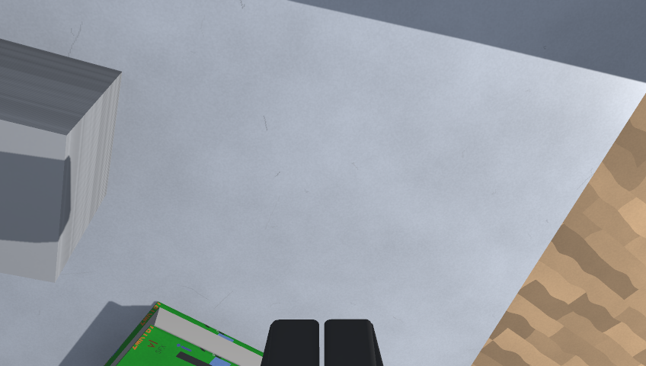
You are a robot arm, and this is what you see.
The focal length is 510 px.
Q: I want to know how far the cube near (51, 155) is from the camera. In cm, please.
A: About 12.5 centimetres
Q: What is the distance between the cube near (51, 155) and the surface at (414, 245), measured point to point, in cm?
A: About 13.5 centimetres
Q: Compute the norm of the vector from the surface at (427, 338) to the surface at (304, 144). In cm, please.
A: About 11.4 centimetres
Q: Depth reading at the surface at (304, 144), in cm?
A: About 18.1 centimetres
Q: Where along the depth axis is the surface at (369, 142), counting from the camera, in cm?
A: About 18.2 centimetres
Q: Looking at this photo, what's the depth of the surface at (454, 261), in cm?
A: About 21.2 centimetres
